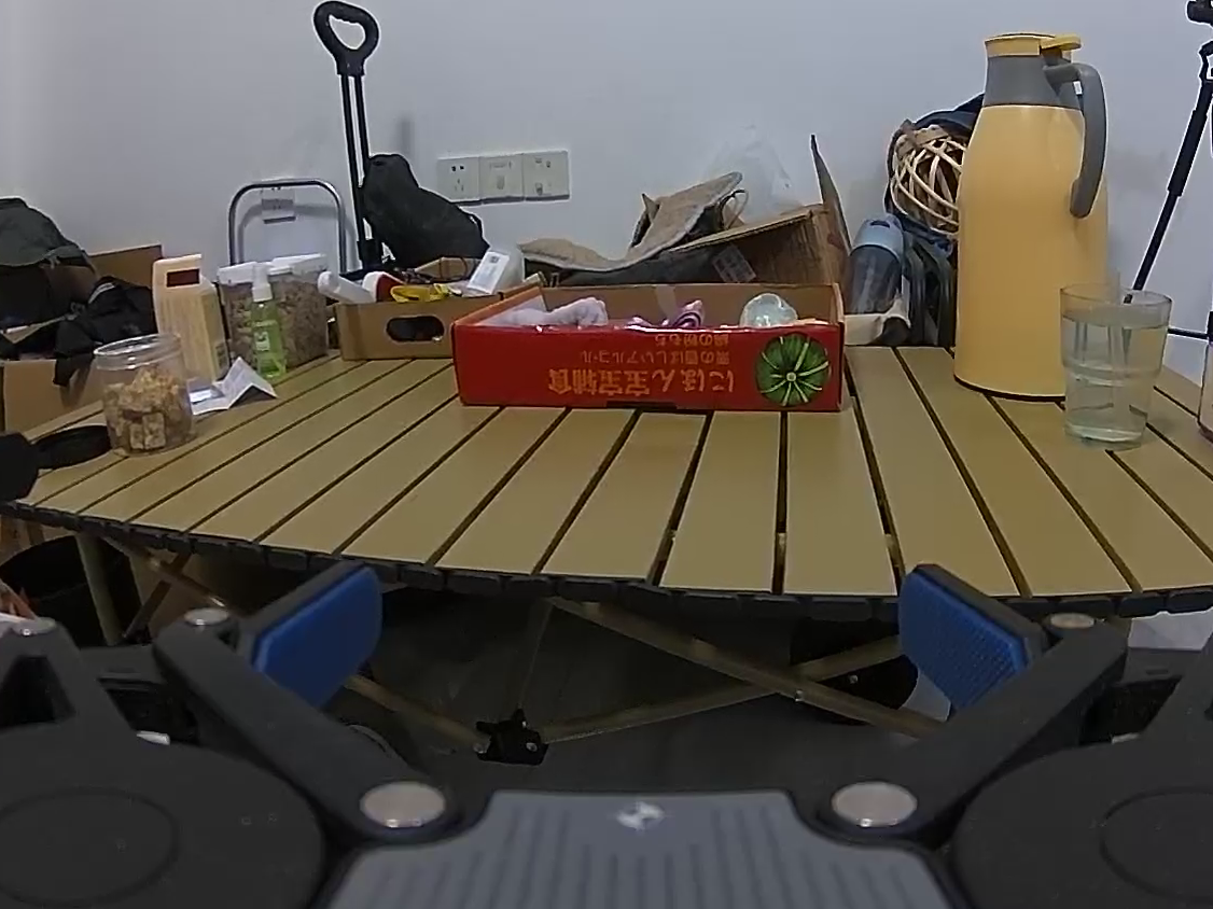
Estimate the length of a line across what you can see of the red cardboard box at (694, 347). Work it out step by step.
Physical size ≈ 32.3 cm
Edges: (452, 347), (841, 347)
Size in pixels = 841 - 452 = 389 px
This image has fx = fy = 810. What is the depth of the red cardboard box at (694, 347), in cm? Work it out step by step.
Depth = focal length × physical size / size in pixels = 810 × 32.3 / 389 = 67.3 cm
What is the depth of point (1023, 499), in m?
0.438
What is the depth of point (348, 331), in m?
0.903
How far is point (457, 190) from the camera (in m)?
1.473
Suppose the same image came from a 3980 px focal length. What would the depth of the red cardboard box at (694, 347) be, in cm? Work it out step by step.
Depth = focal length × physical size / size in pixels = 3980 × 32.3 / 389 = 330.5 cm
